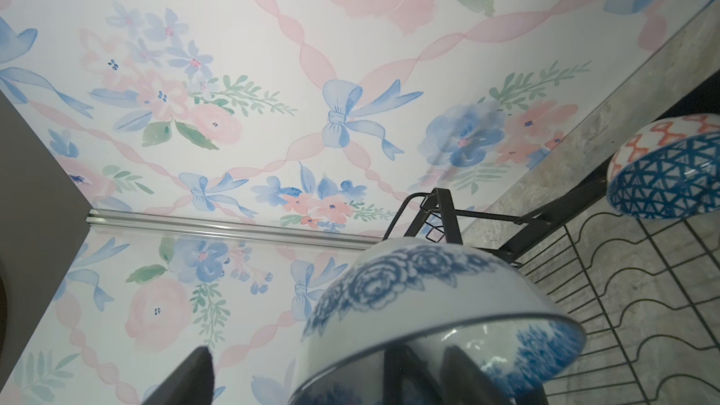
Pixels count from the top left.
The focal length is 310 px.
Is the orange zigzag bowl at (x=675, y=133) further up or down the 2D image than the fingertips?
up
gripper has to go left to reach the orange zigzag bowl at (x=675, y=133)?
nope
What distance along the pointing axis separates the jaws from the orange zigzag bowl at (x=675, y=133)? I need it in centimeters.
about 19.2 centimeters
